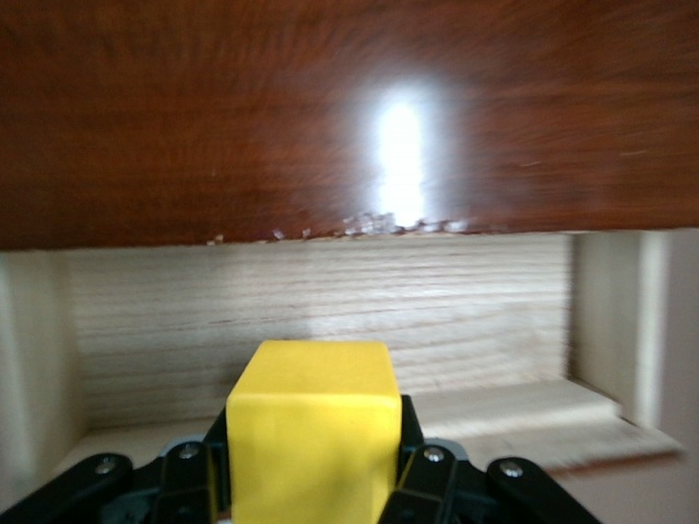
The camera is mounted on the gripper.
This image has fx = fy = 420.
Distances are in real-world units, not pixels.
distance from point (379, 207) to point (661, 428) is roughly 25.2 centimeters
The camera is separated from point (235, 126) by 14.9 centimeters.
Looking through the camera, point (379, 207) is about 15.9 centimeters away.
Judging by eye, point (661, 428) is 26.8 centimeters from the camera.
